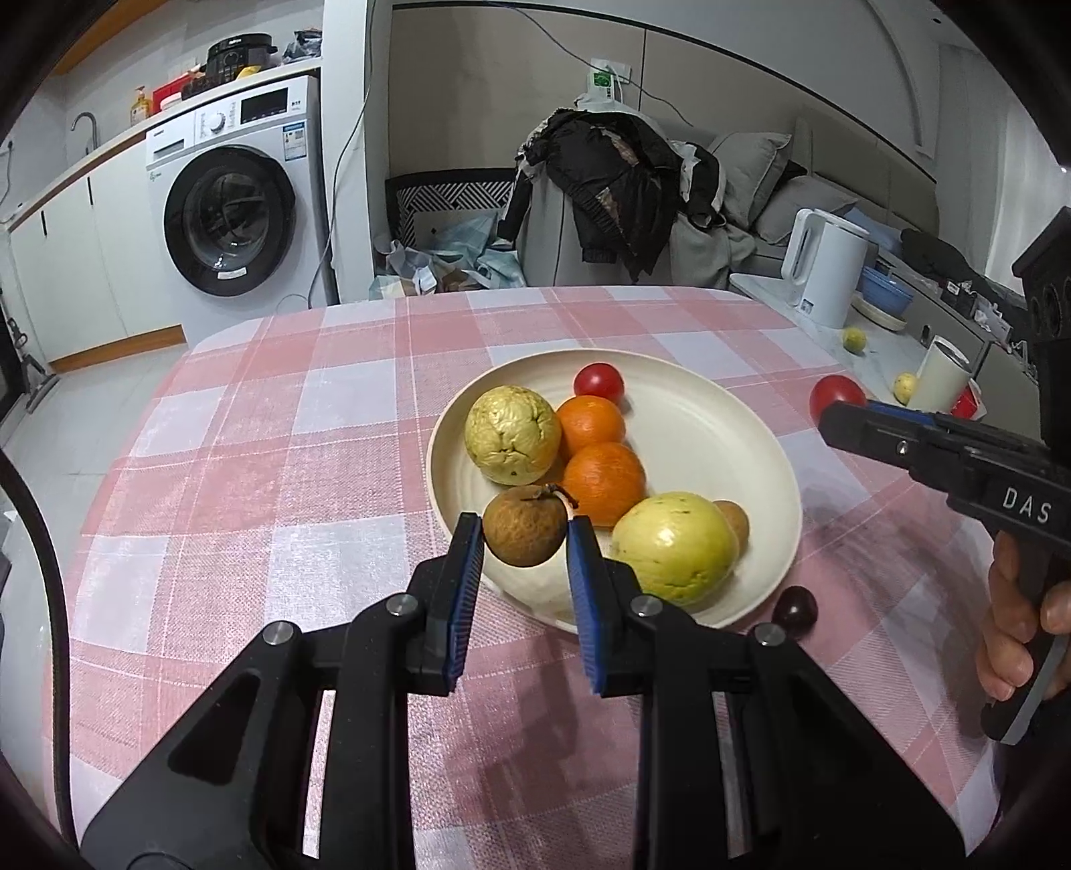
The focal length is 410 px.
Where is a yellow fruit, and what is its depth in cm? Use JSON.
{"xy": [853, 339], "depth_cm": 54.6}
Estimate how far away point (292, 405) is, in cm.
25.7
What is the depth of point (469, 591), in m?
0.095
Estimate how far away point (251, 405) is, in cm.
25.4
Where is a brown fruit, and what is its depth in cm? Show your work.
Location: (526, 520)
Endpoints: (483, 526), (566, 526)
Size in the image = 566 - 483 = 83 px
Real size ≈ 2.4 cm
Distance = focal length · real size / size in the image = 410 · 2.4 / 83 = 11.9 cm
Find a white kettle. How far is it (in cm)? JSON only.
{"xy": [827, 245], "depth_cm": 56.9}
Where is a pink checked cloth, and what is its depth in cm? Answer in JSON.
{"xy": [266, 490], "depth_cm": 19.9}
